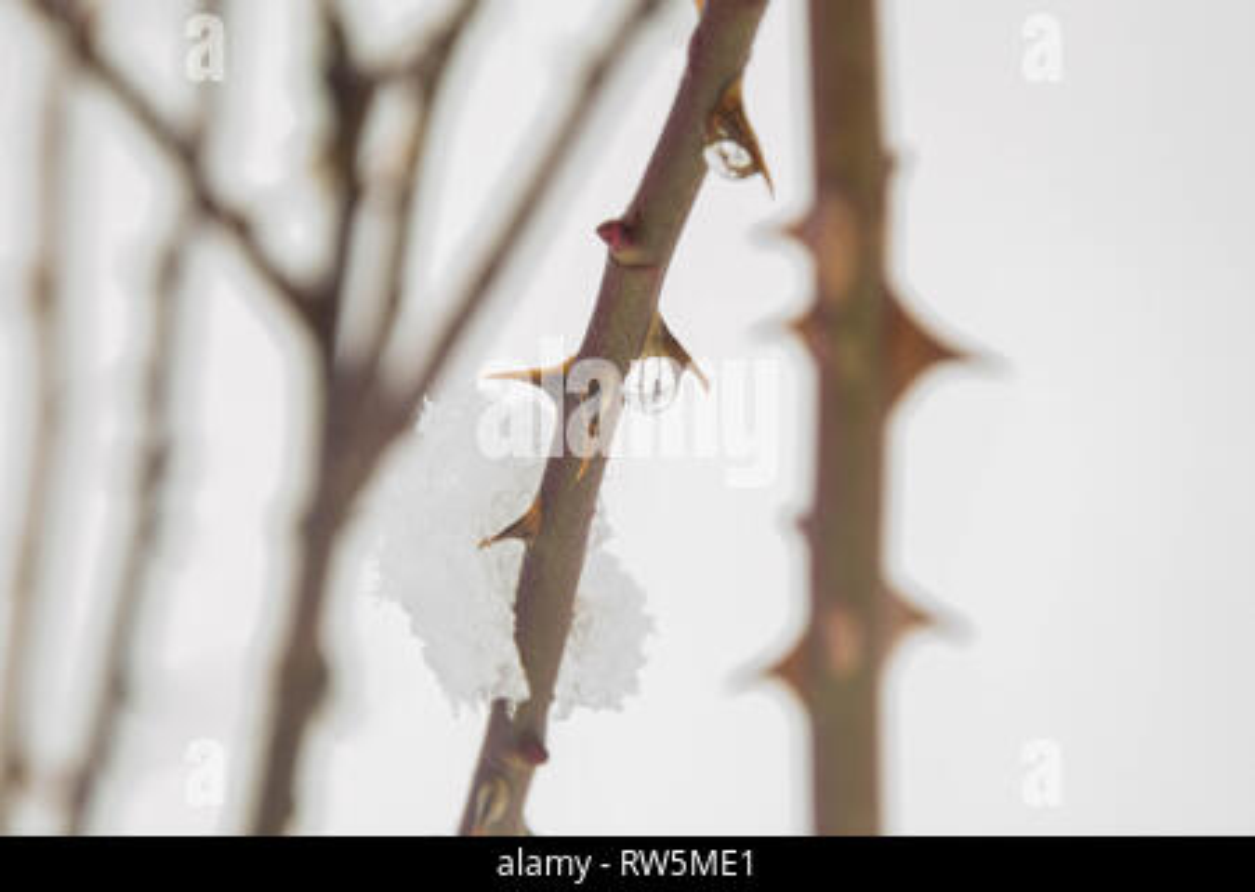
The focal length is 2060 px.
Input: How long is it, the clump of snow on branch near (483, 581)? [mm] Tell me briefly.
Output: close to 34 mm
Input: Judging by the image, how wide do you think the clump of snow on branch near (483, 581) is? [mm] Tell me briefly.
Output: My estimate is 22 mm.
Input: So how far away from us is the clump of snow on branch near (483, 581) in this picture? [mm] Tell me briefly.
Output: Depth: 204 mm.
Input: How far off is the curved thorn near (536, 374) from whoever took this picture? [mm] Tell me briefly.
Output: Somewhere near 201 mm.
Input: The clump of snow on branch near (483, 581) and the curved thorn near (536, 374): distance? [mm] Tell me briefly.
Output: The distance is about 21 mm.
